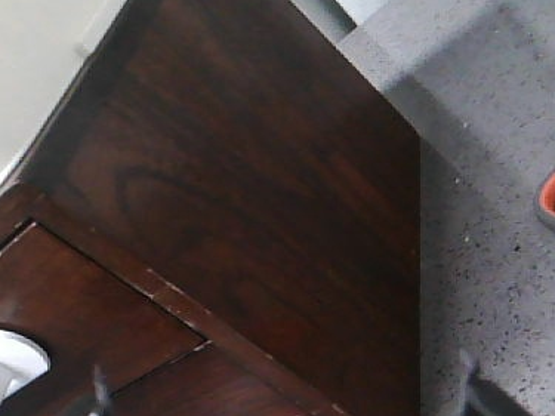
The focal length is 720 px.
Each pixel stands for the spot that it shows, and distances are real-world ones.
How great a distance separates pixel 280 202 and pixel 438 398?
118 mm

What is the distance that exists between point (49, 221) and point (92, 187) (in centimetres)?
2.0

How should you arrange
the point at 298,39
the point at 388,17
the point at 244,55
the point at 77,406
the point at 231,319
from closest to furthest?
the point at 77,406 < the point at 231,319 < the point at 244,55 < the point at 298,39 < the point at 388,17

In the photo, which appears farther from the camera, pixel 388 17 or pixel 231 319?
pixel 388 17

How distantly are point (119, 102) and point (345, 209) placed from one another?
13.7 centimetres

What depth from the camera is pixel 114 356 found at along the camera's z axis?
0.289 m

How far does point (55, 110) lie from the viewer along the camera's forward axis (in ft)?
0.888

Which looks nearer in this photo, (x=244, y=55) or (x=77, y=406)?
(x=77, y=406)

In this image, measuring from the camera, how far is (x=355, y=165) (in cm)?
41.0

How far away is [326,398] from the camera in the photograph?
29.1 centimetres

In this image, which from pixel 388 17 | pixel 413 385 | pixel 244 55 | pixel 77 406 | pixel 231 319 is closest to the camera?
pixel 77 406

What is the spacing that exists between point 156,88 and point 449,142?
0.232 meters

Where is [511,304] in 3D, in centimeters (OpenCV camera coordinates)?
(11.0, 4.5, 34.1)

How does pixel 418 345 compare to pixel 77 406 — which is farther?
pixel 418 345

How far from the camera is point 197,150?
30.8cm

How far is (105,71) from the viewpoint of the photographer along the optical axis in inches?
11.65

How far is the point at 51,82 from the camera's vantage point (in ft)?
0.919

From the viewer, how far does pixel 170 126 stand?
0.995 ft

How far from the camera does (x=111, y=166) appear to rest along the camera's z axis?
0.267 meters

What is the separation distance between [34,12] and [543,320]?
0.825 ft

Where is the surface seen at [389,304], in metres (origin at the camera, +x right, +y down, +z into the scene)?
(0.057, 0.049, 0.364)

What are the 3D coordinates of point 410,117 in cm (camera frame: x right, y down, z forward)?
(9.8, -6.6, 53.6)

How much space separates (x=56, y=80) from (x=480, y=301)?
0.725 ft
